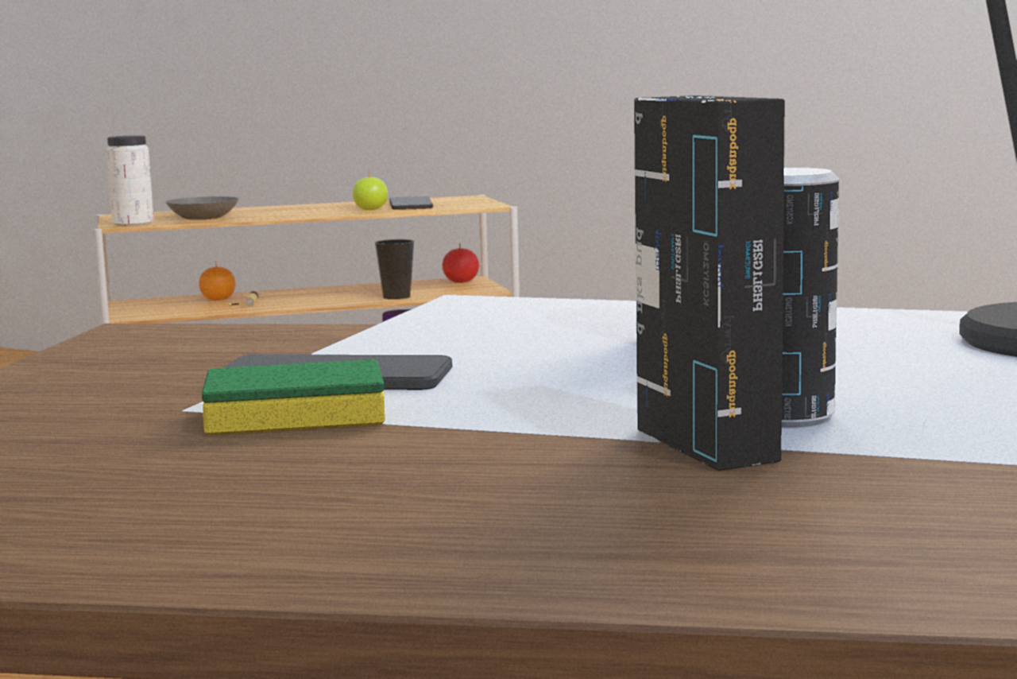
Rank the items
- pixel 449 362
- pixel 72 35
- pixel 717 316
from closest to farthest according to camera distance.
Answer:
pixel 717 316 < pixel 449 362 < pixel 72 35

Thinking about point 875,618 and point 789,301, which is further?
point 789,301

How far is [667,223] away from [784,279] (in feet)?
0.26

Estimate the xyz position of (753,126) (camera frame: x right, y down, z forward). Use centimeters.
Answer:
(11.4, -9.8, 67.3)

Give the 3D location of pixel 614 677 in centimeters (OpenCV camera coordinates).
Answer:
(3.8, 12.1, 52.0)

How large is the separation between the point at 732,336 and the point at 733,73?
10.900ft

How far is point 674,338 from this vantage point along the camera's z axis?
72.7 cm

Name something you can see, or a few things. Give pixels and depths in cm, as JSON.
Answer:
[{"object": "sponge", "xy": [293, 397], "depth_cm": 79.3}]

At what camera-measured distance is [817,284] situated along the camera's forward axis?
759 mm

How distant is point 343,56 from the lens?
4.53 meters

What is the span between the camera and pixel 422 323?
1104 mm

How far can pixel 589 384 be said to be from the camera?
887 millimetres

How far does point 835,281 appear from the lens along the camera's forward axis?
0.77 m

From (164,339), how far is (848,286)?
118.30 inches

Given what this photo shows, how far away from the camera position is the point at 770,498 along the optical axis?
0.66 metres

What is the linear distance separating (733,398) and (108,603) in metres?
0.30

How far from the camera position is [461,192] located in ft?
14.45

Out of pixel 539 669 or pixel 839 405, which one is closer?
pixel 539 669
